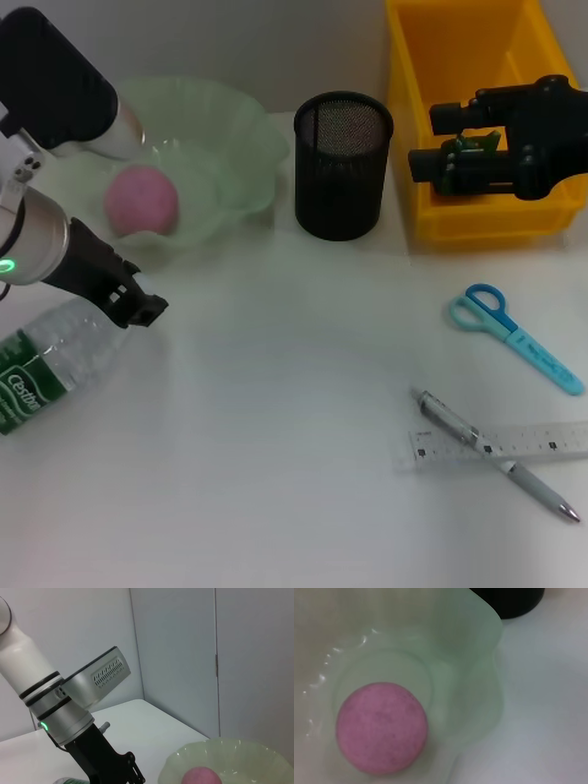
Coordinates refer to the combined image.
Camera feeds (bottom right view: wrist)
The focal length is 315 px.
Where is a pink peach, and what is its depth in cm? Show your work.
Position in the image: (381, 727)
Edge pixels: (349, 696), (413, 760)
Size in pixels = √((413 - 349)² + (760 - 696)²) = 91 px
True size ≈ 6.4 cm
Distance = focal length · true size / size in pixels = 315 · 6.4 / 91 = 22.2 cm
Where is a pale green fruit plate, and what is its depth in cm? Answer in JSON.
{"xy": [465, 654], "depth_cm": 26.6}
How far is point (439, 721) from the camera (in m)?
0.262
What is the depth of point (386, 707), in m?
0.214
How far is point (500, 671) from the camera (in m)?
0.277
